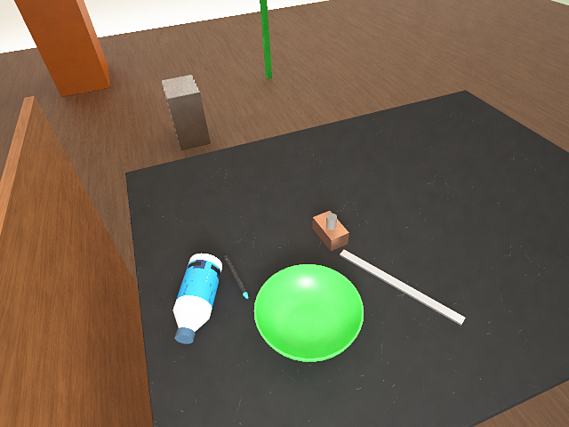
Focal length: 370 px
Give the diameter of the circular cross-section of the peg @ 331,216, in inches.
0.8 inches
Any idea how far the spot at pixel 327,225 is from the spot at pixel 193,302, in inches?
11.9 inches
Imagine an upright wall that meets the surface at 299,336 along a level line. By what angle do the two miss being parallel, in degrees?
88°
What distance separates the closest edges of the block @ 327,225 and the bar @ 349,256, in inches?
0.5 inches
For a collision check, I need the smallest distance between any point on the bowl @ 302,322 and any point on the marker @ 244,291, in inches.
1.6 inches
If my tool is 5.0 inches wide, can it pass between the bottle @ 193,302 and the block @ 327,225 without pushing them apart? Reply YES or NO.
YES
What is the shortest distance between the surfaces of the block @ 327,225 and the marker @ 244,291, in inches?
7.5 inches
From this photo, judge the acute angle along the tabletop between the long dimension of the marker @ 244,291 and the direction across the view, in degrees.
62°
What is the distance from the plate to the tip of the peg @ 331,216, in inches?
1.1 inches
